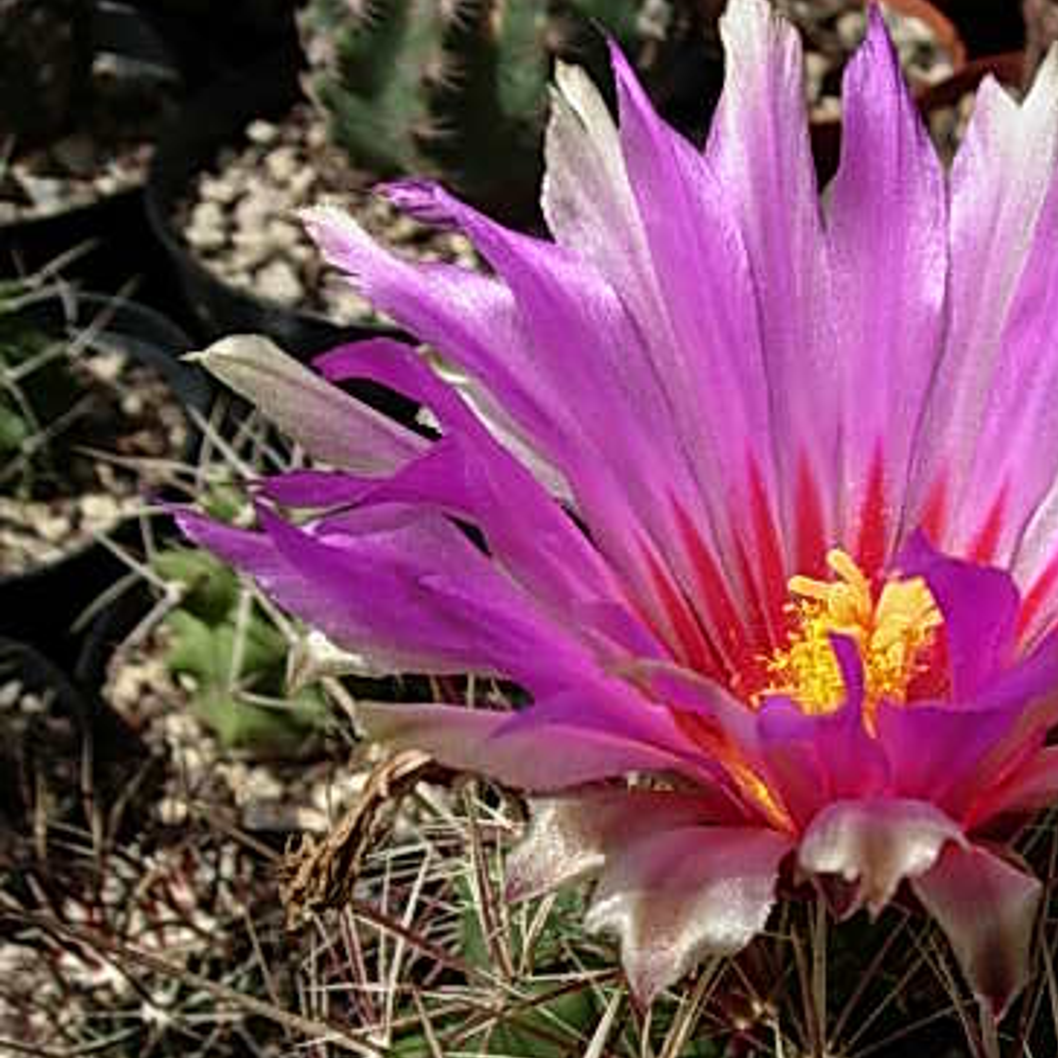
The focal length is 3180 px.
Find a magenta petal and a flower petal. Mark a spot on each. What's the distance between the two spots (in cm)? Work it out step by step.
Magenta petal: pixel (777, 228), depth ≈ 24.6 cm
Flower petal: pixel (309, 405), depth ≈ 23.7 cm
Gap in the image plane ≈ 3.8 cm
Depth gap = 24.6 − 23.7 = 0.9 cm
Total distance = √(gap in the image plane² + depth gap²) = √(3.8² + 0.9²) = 3.9 cm
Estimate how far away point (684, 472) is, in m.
0.247
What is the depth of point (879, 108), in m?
0.243
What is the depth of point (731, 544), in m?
0.256
